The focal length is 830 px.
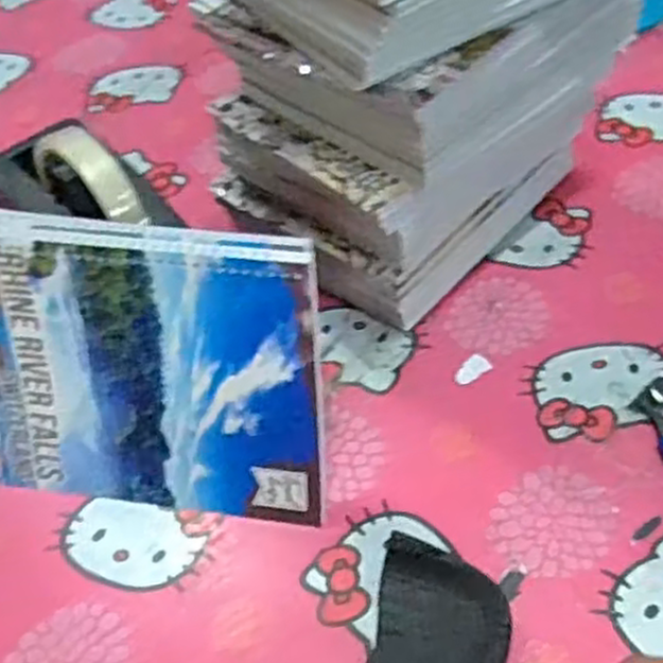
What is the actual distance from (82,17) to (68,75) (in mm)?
106

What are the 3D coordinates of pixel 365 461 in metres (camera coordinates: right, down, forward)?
(0.020, 0.075, 0.465)

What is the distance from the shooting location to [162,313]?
42.3cm

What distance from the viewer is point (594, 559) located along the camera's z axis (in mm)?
402

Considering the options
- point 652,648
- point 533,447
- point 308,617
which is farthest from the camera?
point 533,447

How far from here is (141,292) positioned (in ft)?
1.39

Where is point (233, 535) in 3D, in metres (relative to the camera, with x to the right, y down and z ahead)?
(-0.052, 0.111, 0.442)

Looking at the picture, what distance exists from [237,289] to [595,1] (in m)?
0.26

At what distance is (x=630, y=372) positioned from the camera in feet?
1.57

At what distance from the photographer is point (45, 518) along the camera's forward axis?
46.8 cm

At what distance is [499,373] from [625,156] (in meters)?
0.23

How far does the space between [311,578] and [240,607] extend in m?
0.04

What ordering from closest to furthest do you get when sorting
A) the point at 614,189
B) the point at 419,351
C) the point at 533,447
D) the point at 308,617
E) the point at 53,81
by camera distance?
the point at 308,617 → the point at 533,447 → the point at 419,351 → the point at 614,189 → the point at 53,81

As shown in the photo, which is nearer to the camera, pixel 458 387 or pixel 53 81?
pixel 458 387

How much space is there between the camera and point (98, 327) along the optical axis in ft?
1.44

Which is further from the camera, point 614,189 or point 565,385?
point 614,189

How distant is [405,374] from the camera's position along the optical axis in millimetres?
502

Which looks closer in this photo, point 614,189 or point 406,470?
point 406,470

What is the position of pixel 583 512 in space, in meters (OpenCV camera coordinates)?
(0.134, 0.097, 0.421)

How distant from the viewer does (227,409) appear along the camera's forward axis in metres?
0.43

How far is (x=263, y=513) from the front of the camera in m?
0.45

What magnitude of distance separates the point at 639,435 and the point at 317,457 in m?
0.18

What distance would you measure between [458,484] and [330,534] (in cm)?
7.5
